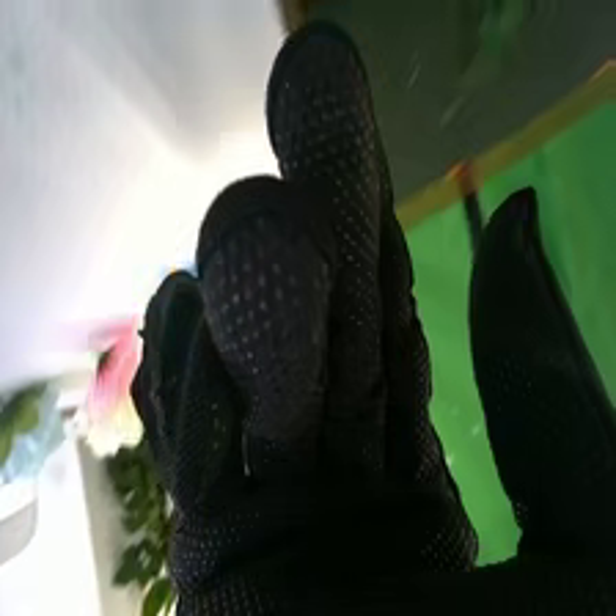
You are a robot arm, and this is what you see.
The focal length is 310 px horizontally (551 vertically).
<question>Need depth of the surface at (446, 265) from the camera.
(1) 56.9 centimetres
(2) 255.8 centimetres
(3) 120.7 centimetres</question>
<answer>(3) 120.7 centimetres</answer>
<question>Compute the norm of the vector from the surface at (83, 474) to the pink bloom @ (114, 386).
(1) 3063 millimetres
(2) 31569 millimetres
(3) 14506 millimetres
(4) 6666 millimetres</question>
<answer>(1) 3063 millimetres</answer>
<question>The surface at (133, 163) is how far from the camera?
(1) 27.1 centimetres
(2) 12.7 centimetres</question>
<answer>(2) 12.7 centimetres</answer>
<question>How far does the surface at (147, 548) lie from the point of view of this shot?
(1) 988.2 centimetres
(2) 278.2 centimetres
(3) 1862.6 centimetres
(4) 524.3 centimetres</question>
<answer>(2) 278.2 centimetres</answer>
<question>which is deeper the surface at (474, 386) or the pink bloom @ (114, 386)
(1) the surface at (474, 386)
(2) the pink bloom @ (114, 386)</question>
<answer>(1) the surface at (474, 386)</answer>
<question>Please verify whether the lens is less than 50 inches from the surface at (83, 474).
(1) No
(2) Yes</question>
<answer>(1) No</answer>
